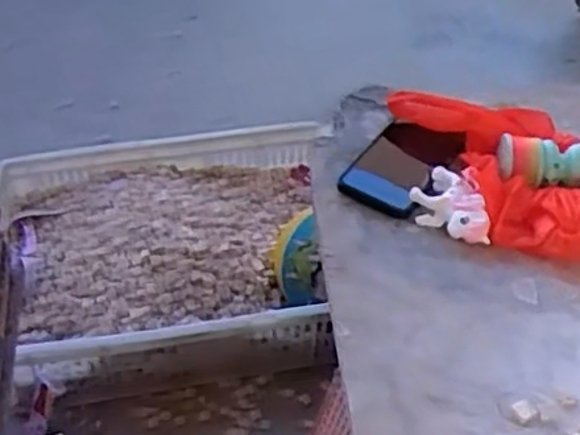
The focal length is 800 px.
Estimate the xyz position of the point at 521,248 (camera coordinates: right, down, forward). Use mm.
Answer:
(222, 30, 768)

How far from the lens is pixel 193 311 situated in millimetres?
1137

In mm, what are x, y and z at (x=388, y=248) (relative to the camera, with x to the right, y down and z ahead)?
(94, 30, 766)

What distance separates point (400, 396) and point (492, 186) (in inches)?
10.23

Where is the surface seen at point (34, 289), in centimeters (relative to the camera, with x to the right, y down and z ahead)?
(-36.9, 10.4, 117.0)

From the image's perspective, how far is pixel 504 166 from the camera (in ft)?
2.672

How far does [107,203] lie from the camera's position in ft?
4.221

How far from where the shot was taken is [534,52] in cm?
191.8

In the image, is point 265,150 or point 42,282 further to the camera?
point 265,150

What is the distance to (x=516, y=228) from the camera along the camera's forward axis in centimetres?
77.3

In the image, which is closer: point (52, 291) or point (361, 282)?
point (361, 282)

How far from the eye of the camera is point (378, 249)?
76.6 cm

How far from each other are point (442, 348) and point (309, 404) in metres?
0.546

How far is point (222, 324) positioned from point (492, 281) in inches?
18.78

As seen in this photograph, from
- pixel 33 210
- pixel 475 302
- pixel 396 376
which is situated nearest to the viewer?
pixel 396 376

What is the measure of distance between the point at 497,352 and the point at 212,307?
0.553m

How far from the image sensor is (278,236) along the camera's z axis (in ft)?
4.285

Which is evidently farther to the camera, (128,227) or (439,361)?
(128,227)

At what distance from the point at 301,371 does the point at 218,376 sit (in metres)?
0.134

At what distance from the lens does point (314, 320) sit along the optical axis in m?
1.179

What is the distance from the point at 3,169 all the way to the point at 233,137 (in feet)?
1.239

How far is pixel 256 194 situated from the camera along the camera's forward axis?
1399 millimetres

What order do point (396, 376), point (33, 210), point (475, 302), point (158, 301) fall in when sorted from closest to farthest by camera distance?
point (396, 376) → point (475, 302) → point (158, 301) → point (33, 210)
